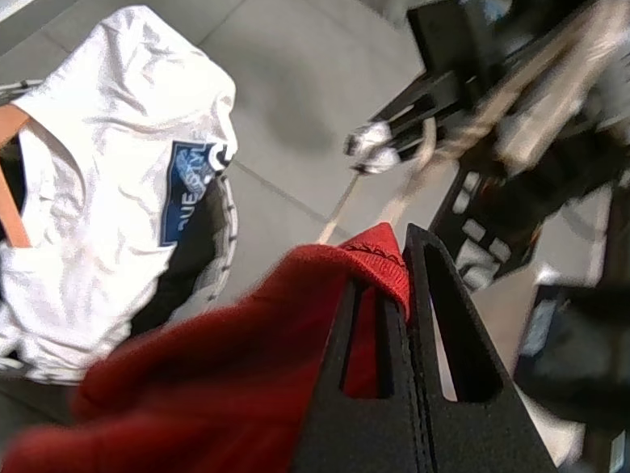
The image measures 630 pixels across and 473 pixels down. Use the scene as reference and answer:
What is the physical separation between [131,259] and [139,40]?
0.281m

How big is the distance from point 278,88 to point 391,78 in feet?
1.218

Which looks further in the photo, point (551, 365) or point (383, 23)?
point (383, 23)

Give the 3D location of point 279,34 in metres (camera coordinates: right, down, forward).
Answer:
(-0.088, -0.530, 1.426)

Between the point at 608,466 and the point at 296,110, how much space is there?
3.868 feet

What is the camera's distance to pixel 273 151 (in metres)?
1.251

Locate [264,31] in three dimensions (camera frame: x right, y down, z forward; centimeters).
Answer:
(-12.7, -52.9, 141.0)

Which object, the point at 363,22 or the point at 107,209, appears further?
the point at 363,22

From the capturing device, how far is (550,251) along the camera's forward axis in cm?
153.7

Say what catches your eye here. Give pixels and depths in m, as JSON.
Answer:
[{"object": "white T-shirt", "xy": [91, 210], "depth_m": 0.649}]

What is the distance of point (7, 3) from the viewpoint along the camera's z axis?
3.223 feet

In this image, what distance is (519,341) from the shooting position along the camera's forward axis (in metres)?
0.336

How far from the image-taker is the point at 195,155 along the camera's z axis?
676 millimetres

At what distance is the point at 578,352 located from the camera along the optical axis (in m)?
0.324

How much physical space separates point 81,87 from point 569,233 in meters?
1.434

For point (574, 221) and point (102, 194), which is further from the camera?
point (574, 221)

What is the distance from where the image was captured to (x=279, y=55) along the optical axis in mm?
1393

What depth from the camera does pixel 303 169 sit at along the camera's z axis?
126.1 cm
